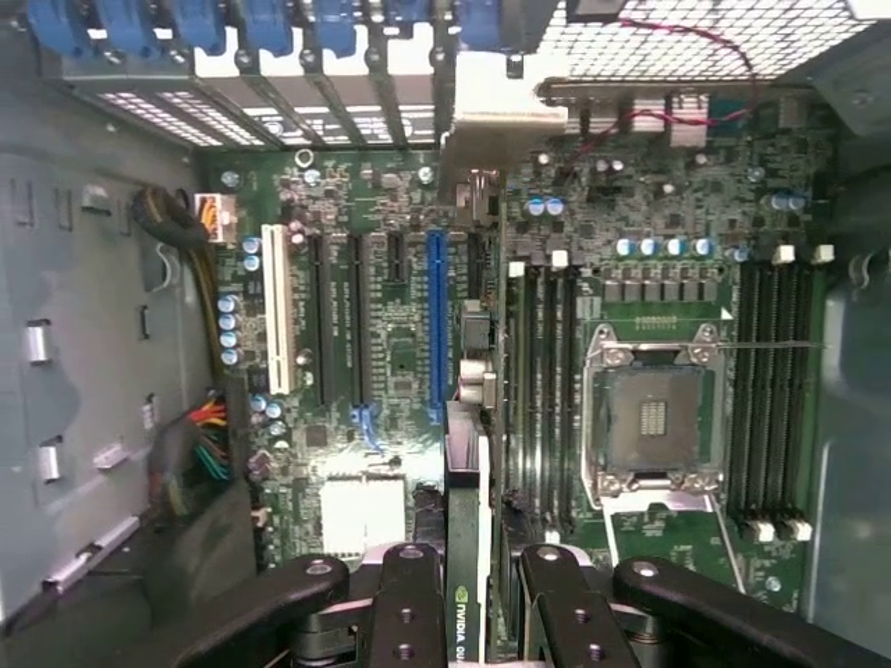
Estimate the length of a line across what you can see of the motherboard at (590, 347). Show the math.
Real span ≈ 31.9 cm
Endpoints: (222, 331), (818, 357)
Apparent span = √((818 - 222)² + (357 - 331)²) = 597 px
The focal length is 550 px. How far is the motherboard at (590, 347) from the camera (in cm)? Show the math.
Distance = focal length · real span / apparent span = 550 · 31.9 / 597 = 29.4 cm
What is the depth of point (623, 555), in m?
0.308
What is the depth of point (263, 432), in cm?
29.6
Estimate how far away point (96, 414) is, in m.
0.199
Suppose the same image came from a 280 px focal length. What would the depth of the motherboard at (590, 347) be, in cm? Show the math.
Distance = focal length · real span / apparent span = 280 · 31.9 / 597 = 15.0 cm
